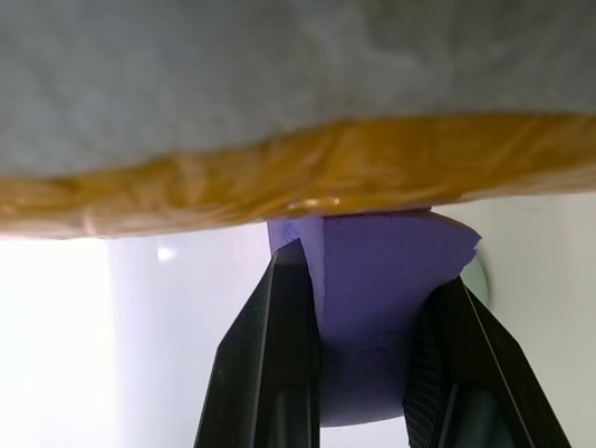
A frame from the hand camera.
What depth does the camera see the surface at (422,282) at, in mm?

67 millimeters.

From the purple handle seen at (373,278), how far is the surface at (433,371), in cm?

1.7 centimeters.

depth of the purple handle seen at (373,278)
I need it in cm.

6.5 centimeters.

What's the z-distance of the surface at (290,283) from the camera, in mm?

71 millimeters.

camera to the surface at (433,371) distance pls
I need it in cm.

6.6 centimeters.

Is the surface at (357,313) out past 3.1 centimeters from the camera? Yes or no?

Yes.

